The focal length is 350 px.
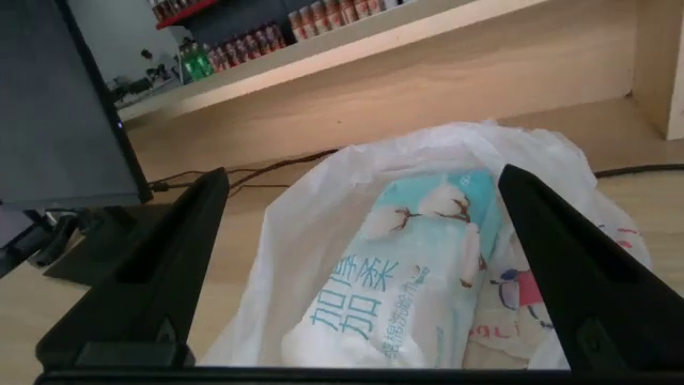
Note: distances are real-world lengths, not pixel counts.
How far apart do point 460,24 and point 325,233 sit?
23.7 centimetres

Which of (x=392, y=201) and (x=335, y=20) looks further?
(x=335, y=20)

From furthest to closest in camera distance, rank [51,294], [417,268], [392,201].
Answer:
[51,294]
[392,201]
[417,268]

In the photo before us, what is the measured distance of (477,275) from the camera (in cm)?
26.3

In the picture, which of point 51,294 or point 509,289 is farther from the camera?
point 51,294

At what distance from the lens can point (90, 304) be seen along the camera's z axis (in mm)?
68

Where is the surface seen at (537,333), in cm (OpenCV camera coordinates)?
(13.2, 9.5, 23.4)

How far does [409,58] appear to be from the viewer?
0.463 metres

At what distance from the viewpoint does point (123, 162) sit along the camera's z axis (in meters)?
0.409

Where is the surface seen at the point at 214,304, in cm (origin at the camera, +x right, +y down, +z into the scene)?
(-13.8, 12.3, 37.9)

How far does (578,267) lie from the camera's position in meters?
0.081

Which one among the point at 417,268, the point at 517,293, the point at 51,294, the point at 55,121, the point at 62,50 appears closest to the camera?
the point at 417,268

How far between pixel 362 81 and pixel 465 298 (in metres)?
0.353

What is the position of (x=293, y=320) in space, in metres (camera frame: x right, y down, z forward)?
(-0.037, 0.100, 0.270)

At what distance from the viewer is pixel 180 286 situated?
0.083 metres

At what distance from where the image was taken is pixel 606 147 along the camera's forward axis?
0.356 meters

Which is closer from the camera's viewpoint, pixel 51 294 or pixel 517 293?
pixel 517 293

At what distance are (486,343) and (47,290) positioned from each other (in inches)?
26.41

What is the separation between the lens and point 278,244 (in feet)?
0.926

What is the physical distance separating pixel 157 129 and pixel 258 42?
4.354 ft

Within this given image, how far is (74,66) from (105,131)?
7.5 centimetres

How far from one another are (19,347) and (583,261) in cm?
65.1

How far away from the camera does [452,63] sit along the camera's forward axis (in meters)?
0.450
